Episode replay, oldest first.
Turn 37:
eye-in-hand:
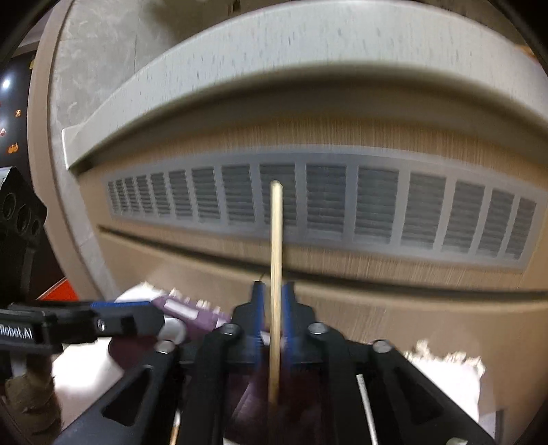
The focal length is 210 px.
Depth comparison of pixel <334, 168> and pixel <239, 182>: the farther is pixel <239, 182>.
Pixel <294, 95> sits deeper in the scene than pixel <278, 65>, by three centimetres.
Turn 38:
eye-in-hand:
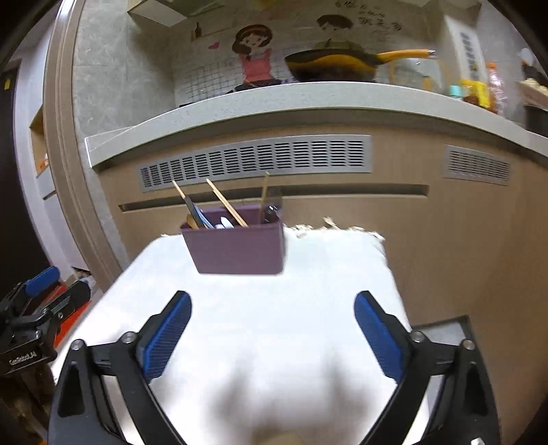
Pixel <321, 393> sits eighteen centimetres from the camera.
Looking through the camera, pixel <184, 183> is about forty-eight centimetres away.
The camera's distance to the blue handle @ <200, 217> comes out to thirty-nine centimetres.
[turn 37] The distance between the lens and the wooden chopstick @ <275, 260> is thirteen centimetres.
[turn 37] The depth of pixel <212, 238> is twenty-two centimetres.
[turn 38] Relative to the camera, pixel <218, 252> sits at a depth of thirty-seven centimetres.
